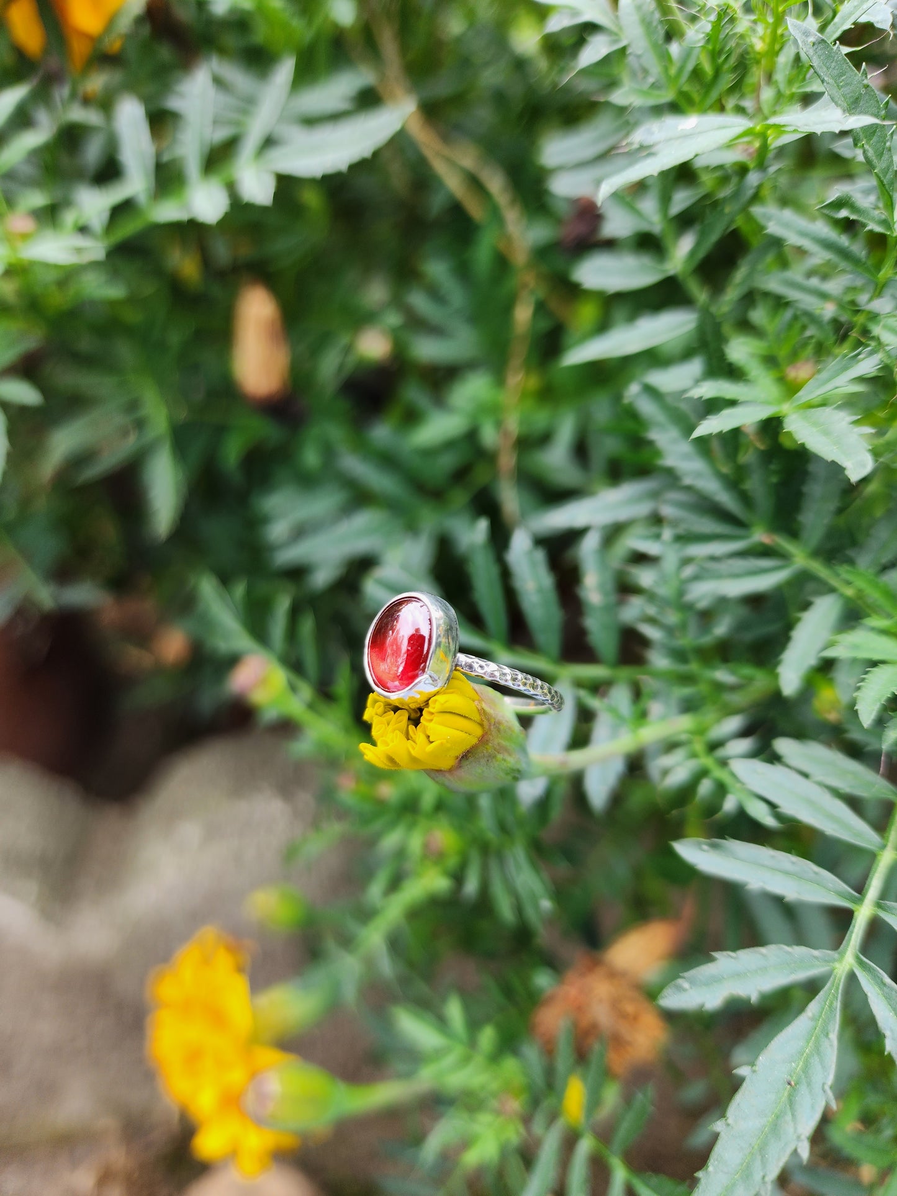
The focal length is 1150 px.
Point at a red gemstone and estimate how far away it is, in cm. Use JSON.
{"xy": [400, 645], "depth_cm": 12.0}
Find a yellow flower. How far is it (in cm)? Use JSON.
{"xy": [211, 1049], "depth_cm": 17.9}
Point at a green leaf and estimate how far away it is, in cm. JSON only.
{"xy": [744, 975], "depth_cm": 11.6}
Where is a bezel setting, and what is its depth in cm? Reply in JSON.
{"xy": [434, 655], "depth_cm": 11.7}
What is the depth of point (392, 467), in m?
0.20
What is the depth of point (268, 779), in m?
0.24
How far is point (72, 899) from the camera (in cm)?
22.6
